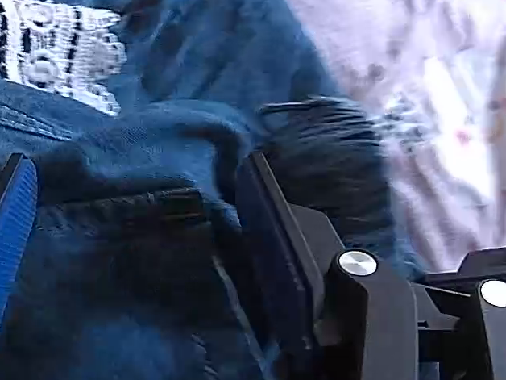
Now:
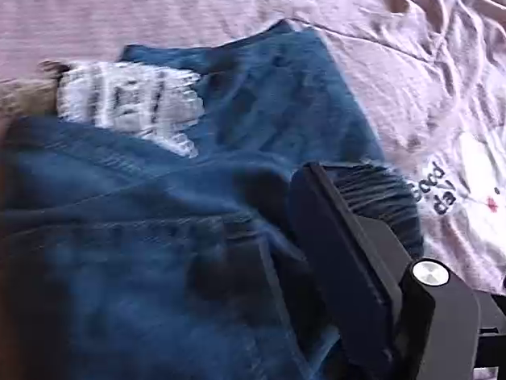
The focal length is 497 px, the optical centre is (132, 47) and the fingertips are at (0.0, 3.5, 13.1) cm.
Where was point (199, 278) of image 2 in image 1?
[133, 272]
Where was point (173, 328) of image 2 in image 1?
[107, 332]
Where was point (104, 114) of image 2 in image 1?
[12, 62]
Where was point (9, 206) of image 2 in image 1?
out of view
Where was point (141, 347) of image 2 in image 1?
[71, 356]
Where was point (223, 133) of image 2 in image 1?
[150, 79]
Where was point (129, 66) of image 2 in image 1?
[39, 4]
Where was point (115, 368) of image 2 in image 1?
out of view
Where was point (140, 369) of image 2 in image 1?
out of view
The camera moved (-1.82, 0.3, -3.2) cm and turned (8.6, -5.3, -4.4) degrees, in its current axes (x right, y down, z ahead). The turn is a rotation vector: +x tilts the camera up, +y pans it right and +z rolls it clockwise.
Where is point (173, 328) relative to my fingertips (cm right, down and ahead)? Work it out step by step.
In image 1: (107, 332)
Lens distortion: significant, but it mostly cancels in the depth
Without the rotation = (107, 332) rotated by (-8.6, 5.3, 4.4) degrees = (126, 439)
Shift in y = 439 − 328 = 111 px
Pixels from centre = 439 − 47 = 392 px
Depth = (focal length × move down − pixels from centre × move ahead) ÷ shift = (497 × 0.3 − 392 × (-3.2)) ÷ 111 = (149.1 − (-1254.4)) ÷ 111 = 1403.5 ÷ 111 = 12.6 cm
Right of the camera ≈ 1.2 cm
Down from the camera ≈ 8.1 cm
From the fingertips = (right, down, depth) − fingertips = (1.2, 8.1, 12.6) − (0.0, 3.5, 13.1) = (1.2, 4.6, -0.5) cm
Would closing now pinch that exact spot? no
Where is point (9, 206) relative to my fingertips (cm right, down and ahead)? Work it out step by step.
In image 1: out of view, so can't triangulate
Depth ≈ 16.1 cm
Right of the camera ≈ -4.2 cm
Down from the camera ≈ 5.5 cm
From the fingertips = (right, down, depth) − fingertips = (-4.2, 5.5, 16.1) − (0.0, 3.5, 13.1) = (-4.2, 2.0, 3.0) cm
Would closing now pinch that exact spot? no
